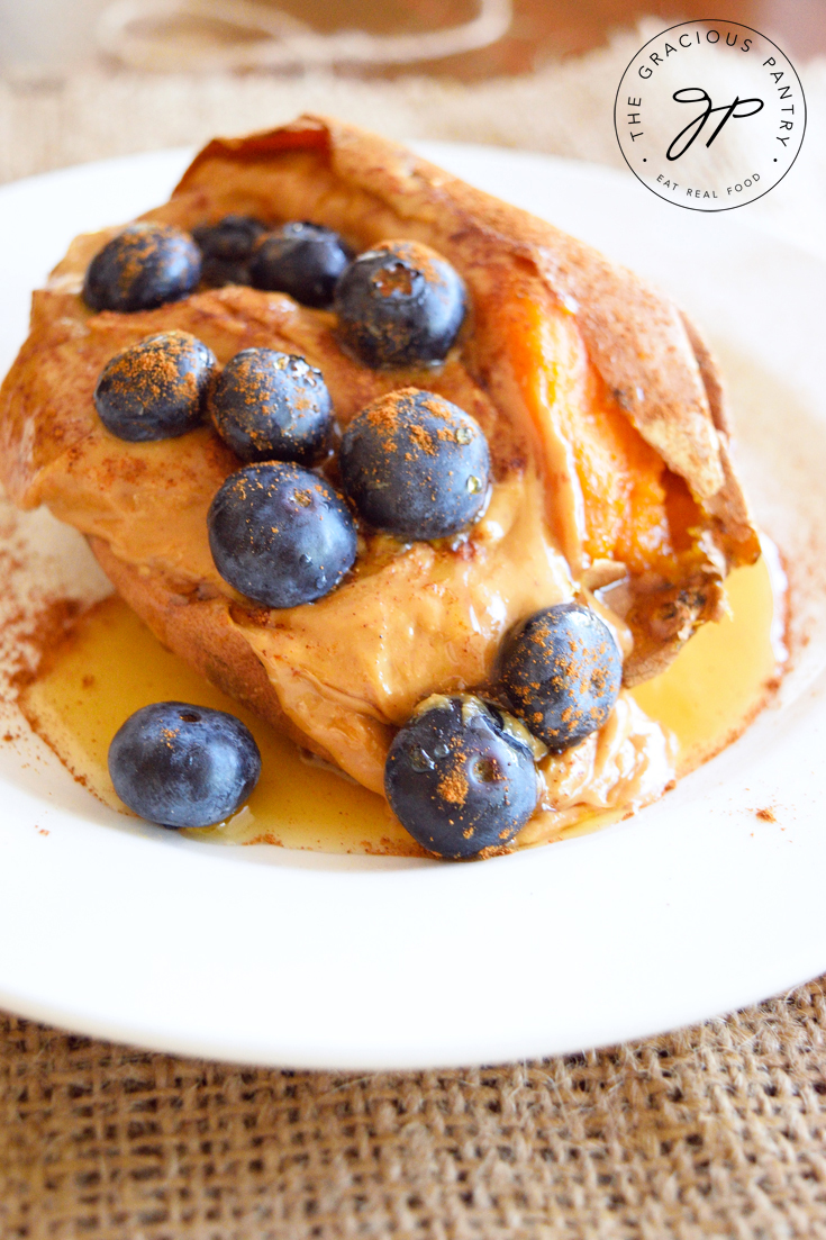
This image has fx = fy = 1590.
Which lies at a shorter distance from the camera: the spot at pixel <371, 731> or the spot at pixel <133, 1014>? spot at pixel <133, 1014>
From this vantage point, how far off is the blueberry seen at <460, 777> (centimetres)? Just the number. 15.6
Give me the range from the camera to the spot at pixel <671, 407>. [centimetres] Just the number. 17.9
How far is the spot at pixel <234, 505> from where the picture was taken (centimetres)? Just the number. 15.9
How far is it from the spot at pixel <234, 505> over to the blueberry seen at <460, 777> (centimetres)? Just the number. 3.5
Measure the spot at pixel <671, 407> to the spot at pixel <371, 731>, straight line. [centimetres] Just the number. 5.1
